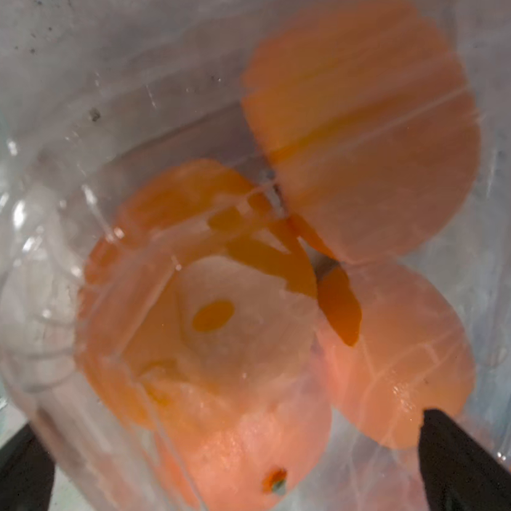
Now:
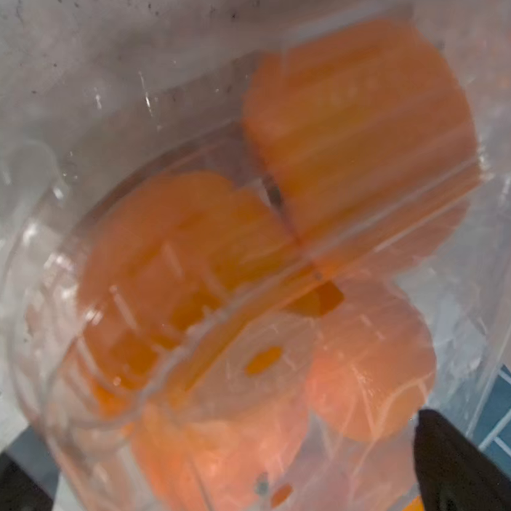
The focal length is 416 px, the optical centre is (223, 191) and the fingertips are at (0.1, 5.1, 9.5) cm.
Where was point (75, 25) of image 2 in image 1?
[118, 10]
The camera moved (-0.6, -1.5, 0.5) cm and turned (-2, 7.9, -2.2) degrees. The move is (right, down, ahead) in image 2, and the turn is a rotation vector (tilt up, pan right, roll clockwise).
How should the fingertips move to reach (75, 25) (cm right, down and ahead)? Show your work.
In image 1: (118, 10)
Lens distortion: small
Corrected for the turn = (118, 10) rotated by (2, -7.9, 2.2) degrees = (60, -22)
Parallax in y = -22 − 25 = -47 px
Pixels from centre = -22 − 191 = -213 px
Depth = (focal length × move down − pixels from centre × move ahead) ÷ parallax = (416 × (-1.5) − (-213) × 0.5) ÷ (-47) = (-624 − (-106.5)) ÷ (-47) = -517.5 ÷ (-47) = 11.0 cm
Right of the camera ≈ -3.9 cm
Down from the camera ≈ -4.1 cm
Offset = (right, down, depth) − fingertips = (-3.9, -4.1, 11.0) − (0.1, 5.1, 9.5) = (-4.0, -9.2, 1.5) cm
Between the fingers? no
